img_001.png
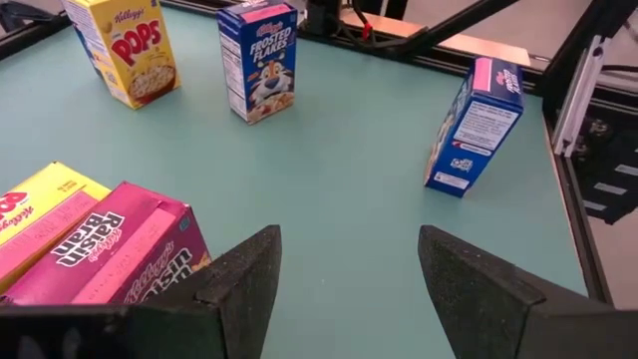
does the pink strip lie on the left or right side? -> Left.
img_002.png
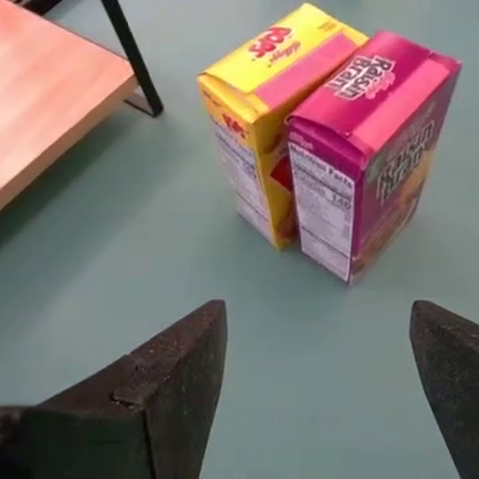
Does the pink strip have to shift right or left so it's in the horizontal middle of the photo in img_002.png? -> Left.
